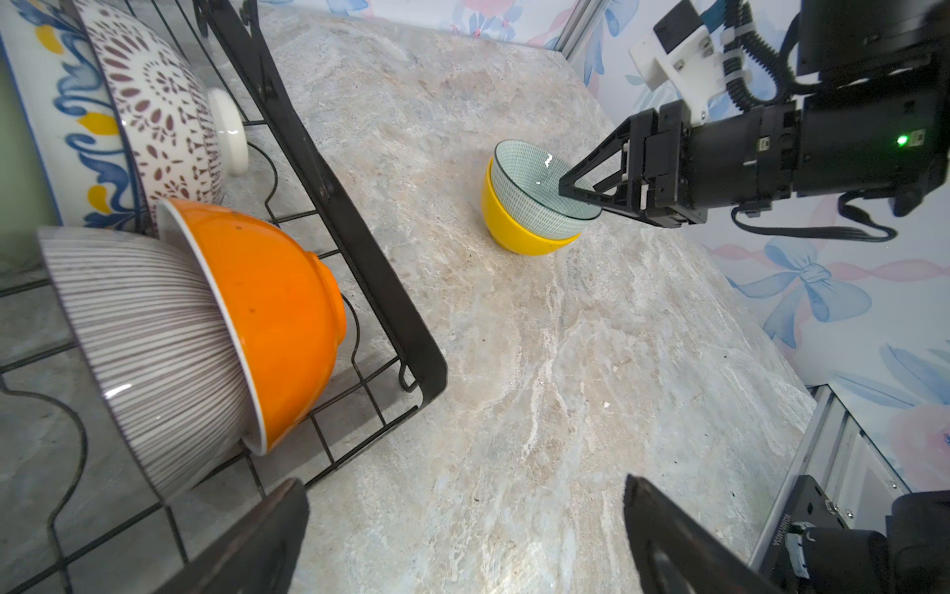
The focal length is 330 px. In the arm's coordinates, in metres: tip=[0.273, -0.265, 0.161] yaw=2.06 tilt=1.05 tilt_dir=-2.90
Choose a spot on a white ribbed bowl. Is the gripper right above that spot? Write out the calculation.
White ribbed bowl: pixel (149, 334)
Spot straight below the gripper: (380, 502)
Offset right in the image ~ -0.099 m
Offset up in the image ~ 0.041 m
Image right, in the arm's axes = (cos(yaw), sin(yaw)) = (cos(2.06), sin(2.06)) = (-0.470, 0.883)
Image up, in the arm's axes = (-sin(yaw), cos(yaw)) = (-0.883, -0.470)
Move = offset right * image right + offset up * image up = -0.099 * (-0.470, 0.883) + 0.041 * (-0.883, -0.470) = (0.010, -0.107) m
Goal = tip + move = (0.273, -0.265) + (0.010, -0.107) = (0.283, -0.372) m
Length of the move = sqrt(0.010**2 + (-0.107)**2) = 0.107 m
Lined up (within 0.02 m)? 0.107 >= 0.02, so no
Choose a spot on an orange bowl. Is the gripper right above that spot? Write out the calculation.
Orange bowl: pixel (272, 309)
Spot straight below the gripper: (380, 502)
Offset right in the image ~ -0.067 m
Offset up in the image ~ 0.057 m
Image right, in the arm's axes = (cos(yaw), sin(yaw)) = (cos(2.06), sin(2.06)) = (-0.470, 0.883)
Image up, in the arm's axes = (-sin(yaw), cos(yaw)) = (-0.883, -0.470)
Move = offset right * image right + offset up * image up = -0.067 * (-0.470, 0.883) + 0.057 * (-0.883, -0.470) = (-0.019, -0.086) m
Goal = tip + move = (0.273, -0.265) + (-0.019, -0.086) = (0.254, -0.351) m
Length of the move = sqrt((-0.019)**2 + (-0.086)**2) = 0.088 m
Lined up (within 0.02 m)? 0.088 >= 0.02, so no
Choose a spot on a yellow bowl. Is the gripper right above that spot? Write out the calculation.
Yellow bowl: pixel (513, 233)
Spot straight below the gripper: (380, 502)
Offset right in the image ~ 0.086 m
Offset up in the image ~ 0.198 m
Image right, in the arm's axes = (cos(yaw), sin(yaw)) = (cos(2.06), sin(2.06)) = (-0.470, 0.883)
Image up, in the arm's axes = (-sin(yaw), cos(yaw)) = (-0.883, -0.470)
Move = offset right * image right + offset up * image up = 0.086 * (-0.470, 0.883) + 0.198 * (-0.883, -0.470) = (-0.215, -0.017) m
Goal = tip + move = (0.273, -0.265) + (-0.215, -0.017) = (0.058, -0.282) m
Length of the move = sqrt((-0.215)**2 + (-0.017)**2) = 0.216 m
Lined up (within 0.02 m)? 0.216 >= 0.02, so no
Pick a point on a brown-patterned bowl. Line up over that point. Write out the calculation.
Brown-patterned bowl: pixel (159, 103)
Spot straight below the gripper: (380, 502)
Offset right in the image ~ -0.137 m
Offset up in the image ~ 0.147 m
Image right, in the arm's axes = (cos(yaw), sin(yaw)) = (cos(2.06), sin(2.06)) = (-0.470, 0.883)
Image up, in the arm's axes = (-sin(yaw), cos(yaw)) = (-0.883, -0.470)
Move = offset right * image right + offset up * image up = -0.137 * (-0.470, 0.883) + 0.147 * (-0.883, -0.470) = (-0.065, -0.190) m
Goal = tip + move = (0.273, -0.265) + (-0.065, -0.190) = (0.208, -0.455) m
Length of the move = sqrt((-0.065)**2 + (-0.190)**2) = 0.201 m
Already lined up (within 0.02 m)? 0.201 >= 0.02, so no
